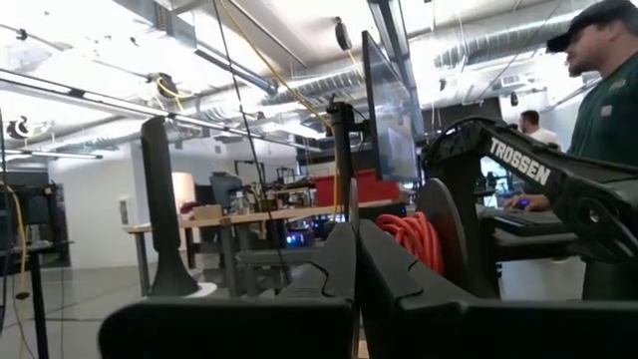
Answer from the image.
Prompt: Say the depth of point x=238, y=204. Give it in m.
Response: 2.55 metres.

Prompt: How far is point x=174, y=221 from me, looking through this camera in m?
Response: 1.75 metres.

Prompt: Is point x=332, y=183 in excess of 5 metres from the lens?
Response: No.

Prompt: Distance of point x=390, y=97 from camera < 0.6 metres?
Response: No.

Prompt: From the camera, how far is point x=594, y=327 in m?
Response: 0.03 metres.

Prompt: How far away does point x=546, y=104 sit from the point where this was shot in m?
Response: 5.50 metres.

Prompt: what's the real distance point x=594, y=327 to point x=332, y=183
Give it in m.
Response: 2.08 metres.

